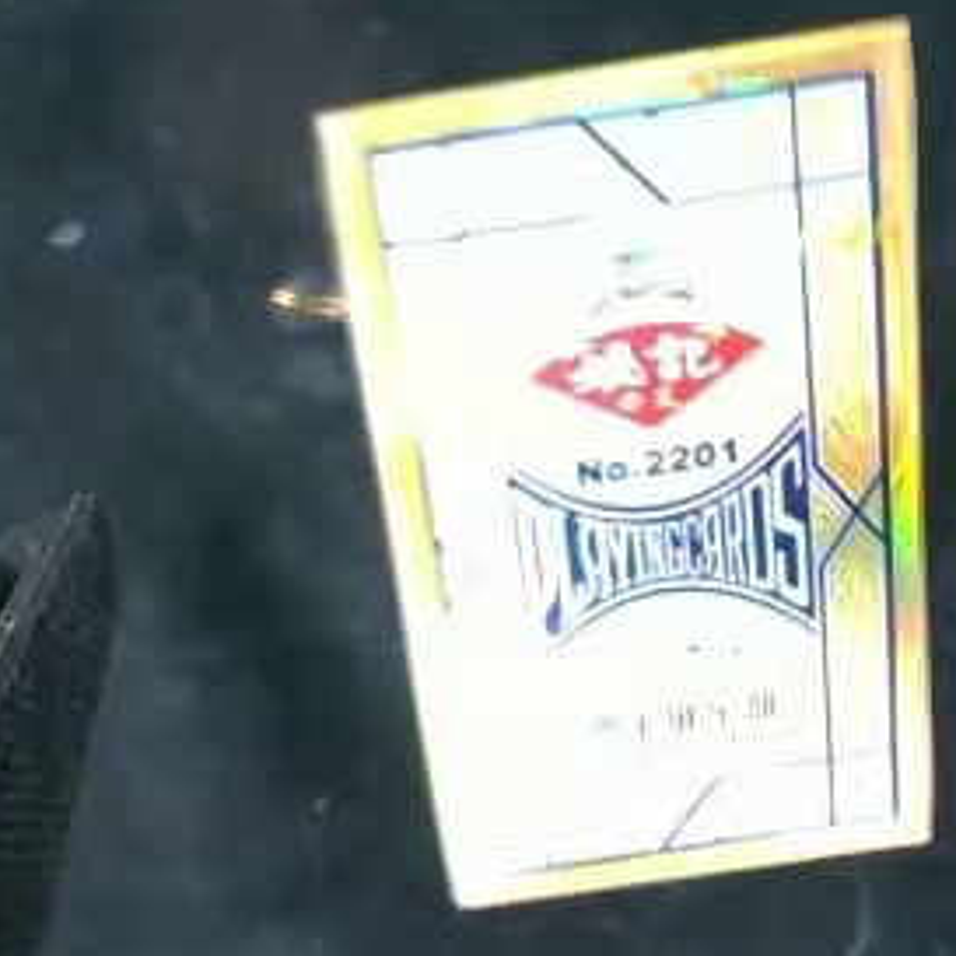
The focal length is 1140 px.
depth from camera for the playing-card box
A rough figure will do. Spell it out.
one hundred twenty-six millimetres
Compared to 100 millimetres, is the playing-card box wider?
no
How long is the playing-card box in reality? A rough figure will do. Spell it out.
ninety-six millimetres
